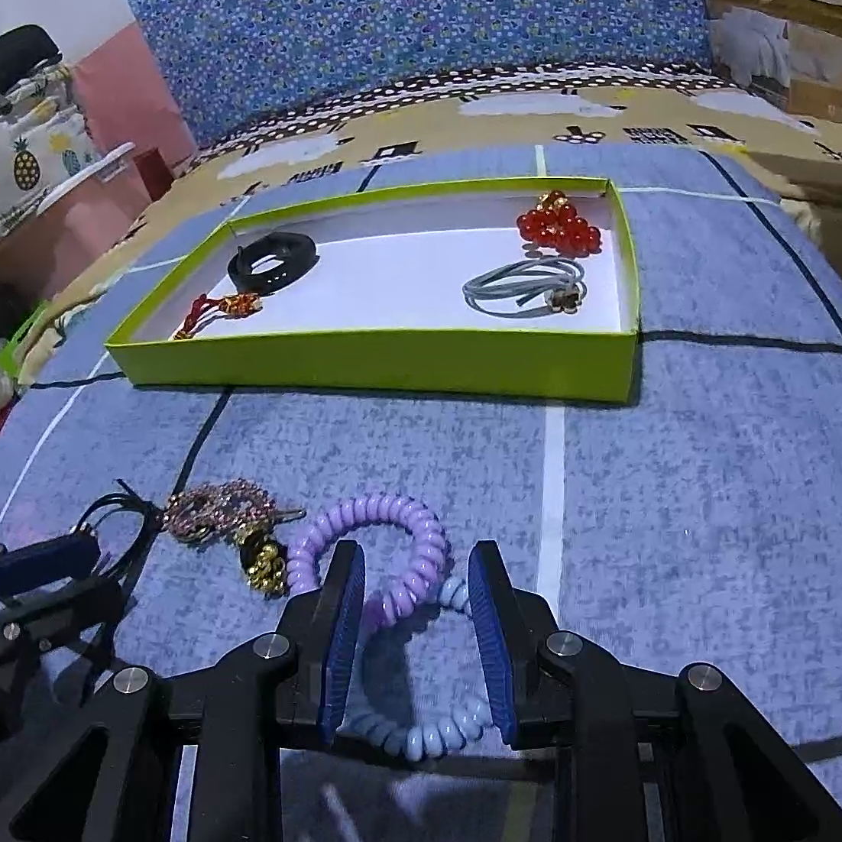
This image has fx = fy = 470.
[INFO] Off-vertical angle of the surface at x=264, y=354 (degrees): 2
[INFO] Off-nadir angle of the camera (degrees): 43
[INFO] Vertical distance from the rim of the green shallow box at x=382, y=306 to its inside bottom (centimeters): 3.1
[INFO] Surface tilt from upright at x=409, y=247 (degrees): 89
